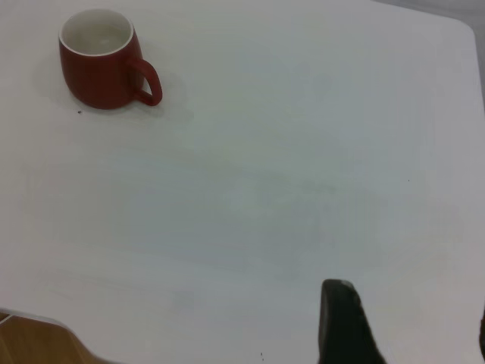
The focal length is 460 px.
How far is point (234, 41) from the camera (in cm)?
66.5
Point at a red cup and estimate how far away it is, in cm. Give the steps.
Location: (104, 70)
Edges: (67, 83), (139, 47)
Span in the image = √((139 - 67)² + (83 - 47)²) = 80 px
Physical span ≈ 9.8 cm
Depth = focal length · physical span / span in the image = 460 · 9.8 / 80 = 56.4 cm
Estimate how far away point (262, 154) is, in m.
0.570
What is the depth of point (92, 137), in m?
0.561
